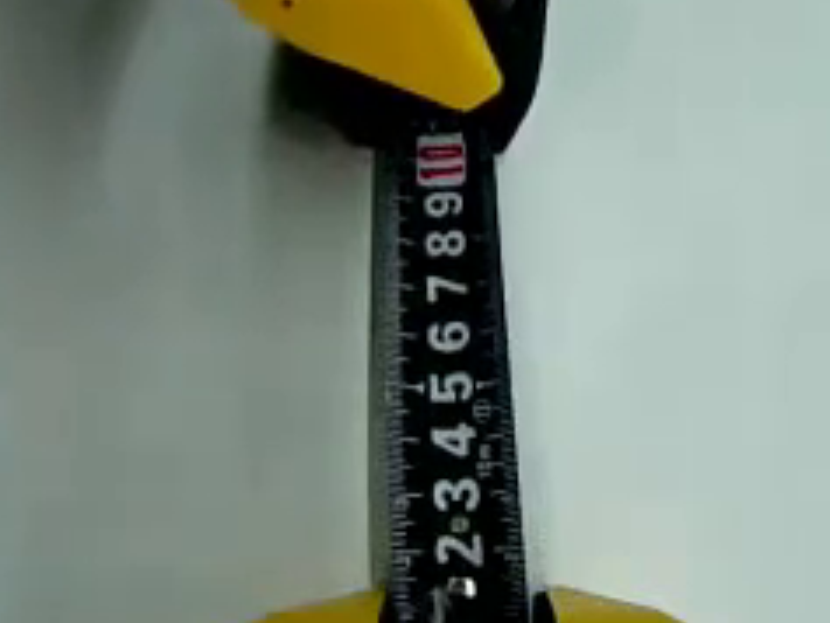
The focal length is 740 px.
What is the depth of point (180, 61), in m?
0.18
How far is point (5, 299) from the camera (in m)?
0.14
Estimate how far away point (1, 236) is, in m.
0.15
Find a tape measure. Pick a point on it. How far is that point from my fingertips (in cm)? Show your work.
Where the fingertips would meet: at (497, 583), depth ≈ 12.5 cm
Tape measure: at (457, 589), depth ≈ 11.0 cm
Forward = object depth - fingertip depth = 11.0 - 12.5 = -1.5 cm
Right of the fingertips ≈ -0.7 cm
Down from the fingertips ≈ -0.6 cm
Distance = √(forward² + right² + down²) = √((-1.5)² + (-0.7)² + (-0.6)²) = 1.8 cm
